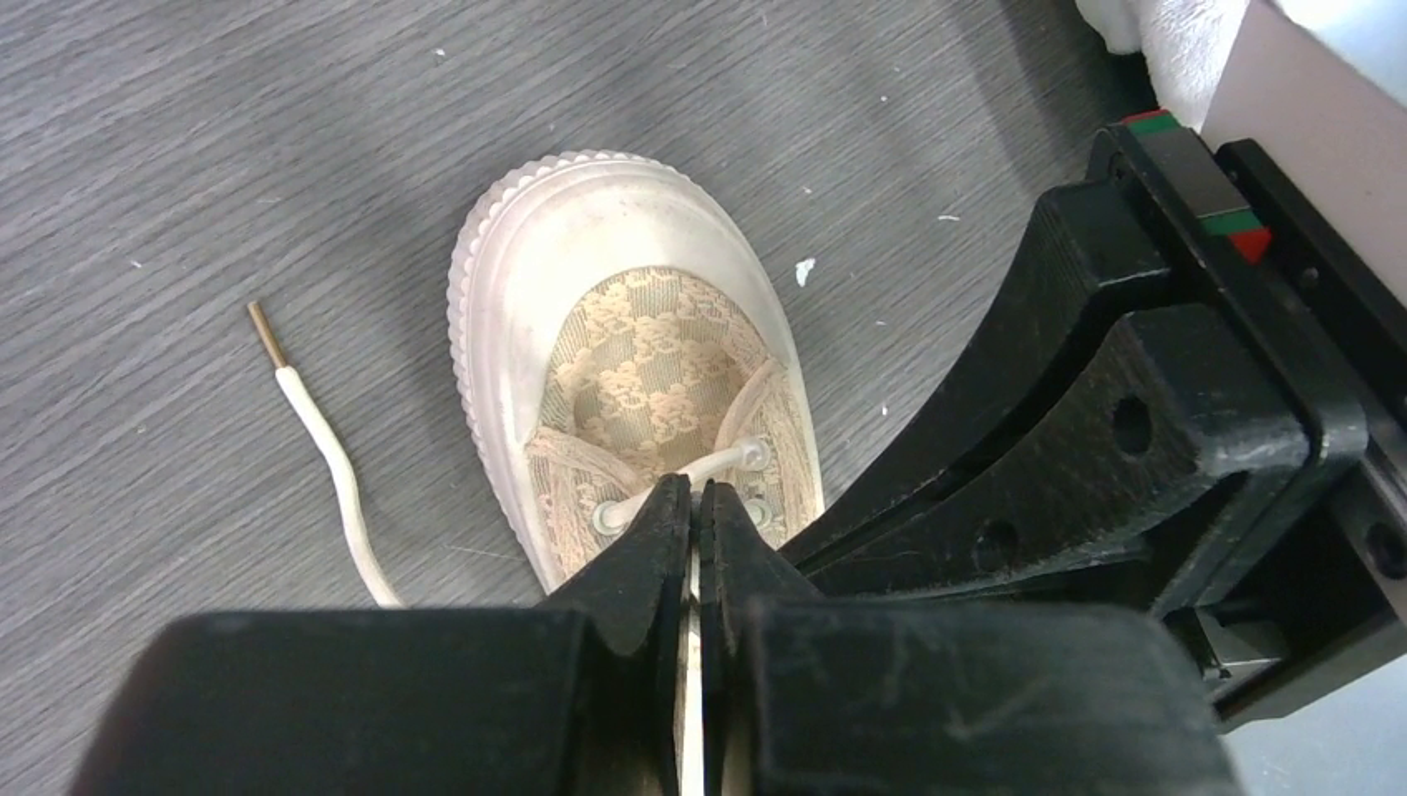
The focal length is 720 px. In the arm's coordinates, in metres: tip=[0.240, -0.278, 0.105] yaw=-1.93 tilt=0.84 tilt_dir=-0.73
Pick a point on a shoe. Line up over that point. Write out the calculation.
Shoe: pixel (623, 349)
Going straight down, the gripper lands at: (619, 447)
Error right in the image: about -0.002 m
Error up in the image: about 0.027 m
Image right, in the arm's axes = (cos(yaw), sin(yaw)) = (cos(-1.93), sin(-1.93)) = (-0.352, -0.936)
Image up, in the arm's axes = (-sin(yaw), cos(yaw)) = (0.936, -0.352)
Move = error right * image right + error up * image up = -0.002 * (-0.352, -0.936) + 0.027 * (0.936, -0.352) = (0.026, -0.008) m
New position = tip + move = (0.240, -0.278) + (0.026, -0.008) = (0.266, -0.286) m
Length of the move = sqrt(0.026^2 + (-0.008)^2) = 0.027 m
Lined up before moving (within 0.02 m)? 0.027 >= 0.02, so no
